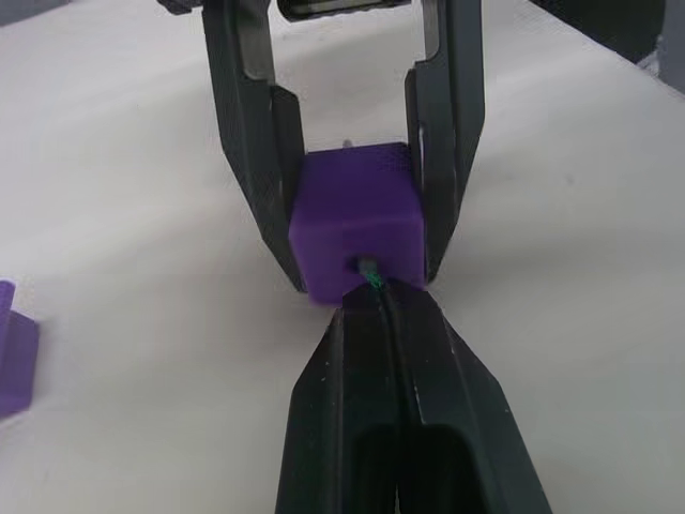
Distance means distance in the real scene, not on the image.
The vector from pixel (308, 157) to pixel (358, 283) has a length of 3.6 cm.
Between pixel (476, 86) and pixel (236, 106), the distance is 5.0 cm.
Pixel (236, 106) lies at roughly 8.8 cm from the camera.
